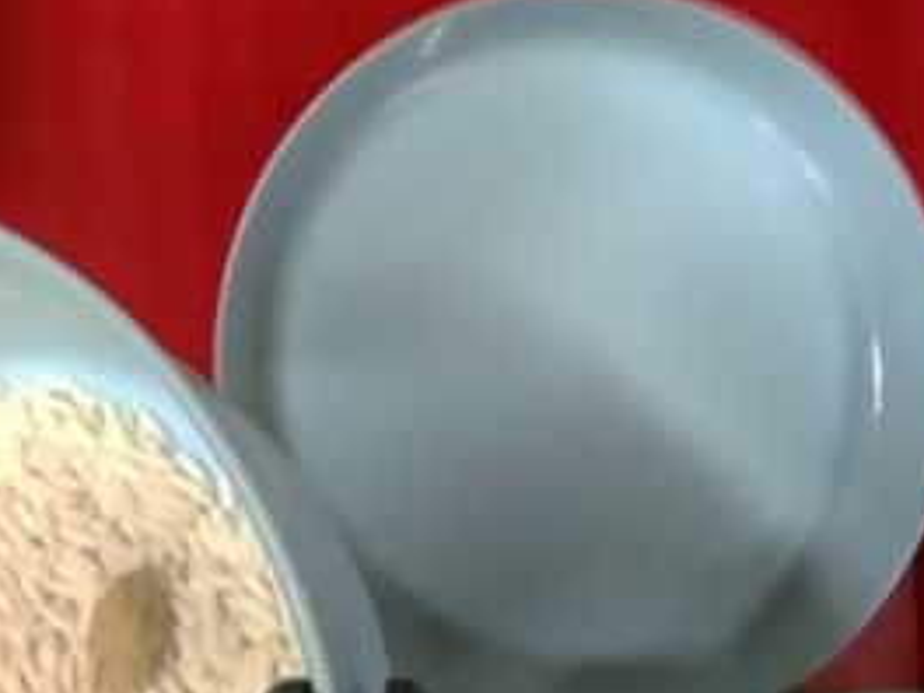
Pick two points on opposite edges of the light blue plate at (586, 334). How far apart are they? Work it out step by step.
True span ≈ 18.8 cm
Edge pixels: (409, 30), (808, 673)
Span in pixels = √((808 − 409)² + (673 − 30)²) = 757 px
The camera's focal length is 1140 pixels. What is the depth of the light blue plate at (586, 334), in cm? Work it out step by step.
Distance = focal length × true span ÷ span in pixels = 1140 × 18.8 ÷ 757 = 28.3 cm
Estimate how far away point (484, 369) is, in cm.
29.0
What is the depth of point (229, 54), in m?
0.292
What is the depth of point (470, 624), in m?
0.280
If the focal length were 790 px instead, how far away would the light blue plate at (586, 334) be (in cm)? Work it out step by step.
Distance = focal length × true span ÷ span in pixels = 790 × 18.8 ÷ 757 = 19.6 cm
